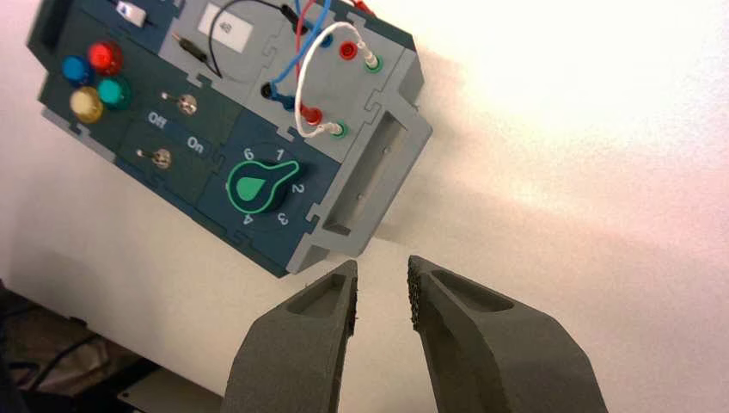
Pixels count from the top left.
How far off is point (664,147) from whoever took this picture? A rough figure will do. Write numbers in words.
Thirty centimetres.
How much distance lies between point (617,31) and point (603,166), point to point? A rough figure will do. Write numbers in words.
Eleven centimetres.
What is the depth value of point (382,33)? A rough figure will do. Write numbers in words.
Twenty-seven centimetres.
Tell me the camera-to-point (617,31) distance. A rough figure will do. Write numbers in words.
Thirty-one centimetres.
